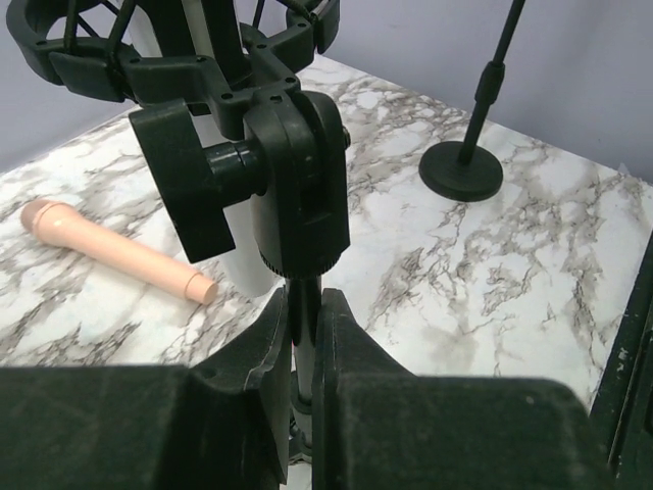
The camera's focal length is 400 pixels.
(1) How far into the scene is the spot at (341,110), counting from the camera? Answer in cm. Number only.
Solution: 63.1
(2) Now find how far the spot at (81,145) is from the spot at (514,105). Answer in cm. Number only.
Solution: 64.8
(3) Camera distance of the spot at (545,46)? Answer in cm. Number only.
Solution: 54.7
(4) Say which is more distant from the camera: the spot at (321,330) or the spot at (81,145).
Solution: spot at (81,145)
